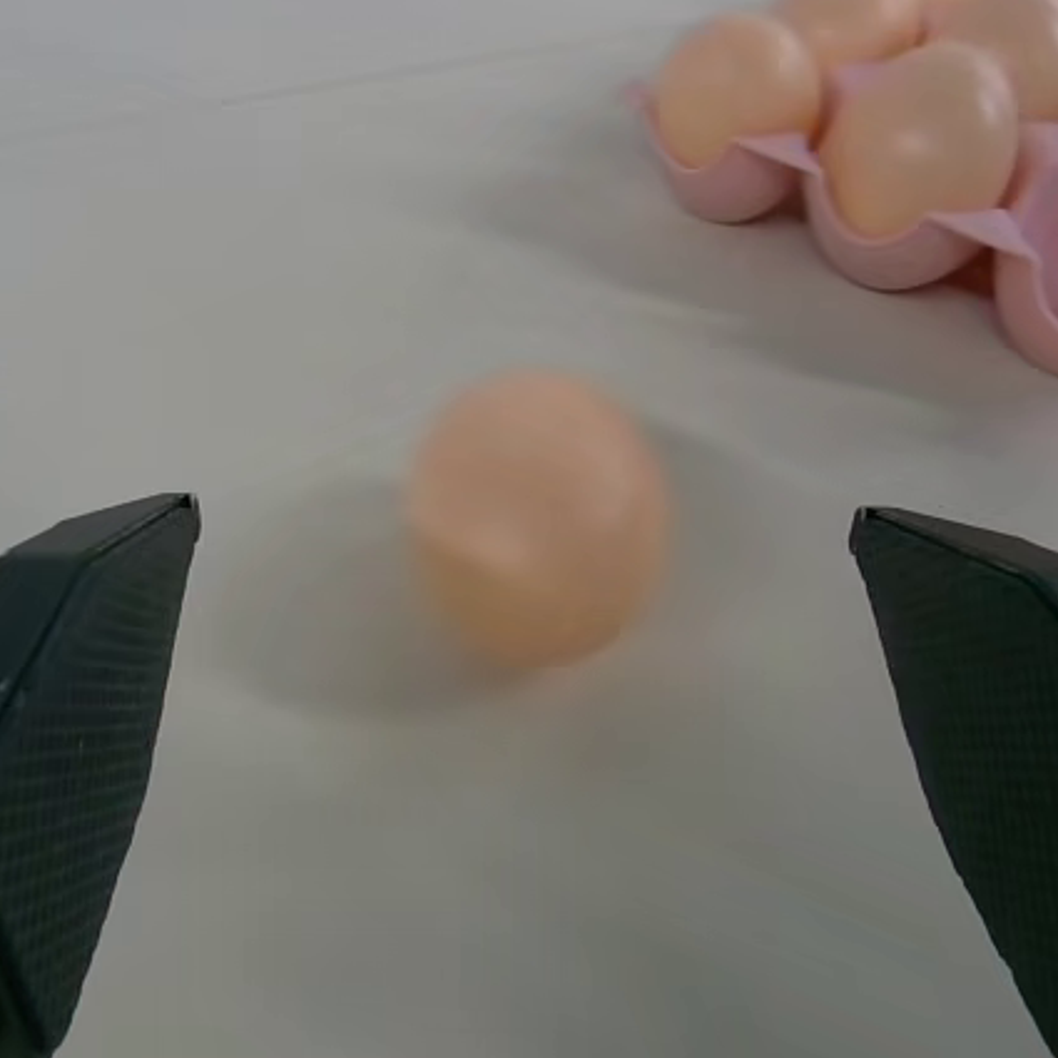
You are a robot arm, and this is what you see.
[request] Find the depth of the smooth pale-orange egg at pixel [740, 75]. Round it. Reply in plain English.
[reply] 20 cm.
[request] Looking at the smooth pale-orange egg at pixel [740, 75], how wide is it? Round it. Reply in plain English.
[reply] roughly 3 cm
